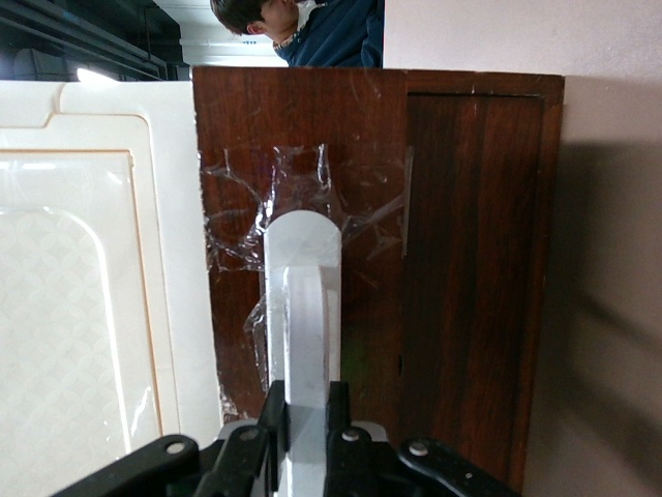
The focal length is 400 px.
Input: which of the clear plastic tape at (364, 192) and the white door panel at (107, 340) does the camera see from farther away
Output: The white door panel.
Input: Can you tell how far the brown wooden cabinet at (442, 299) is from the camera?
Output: 25.0 cm.
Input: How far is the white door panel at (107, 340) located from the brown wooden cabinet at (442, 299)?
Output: 21.0 cm.
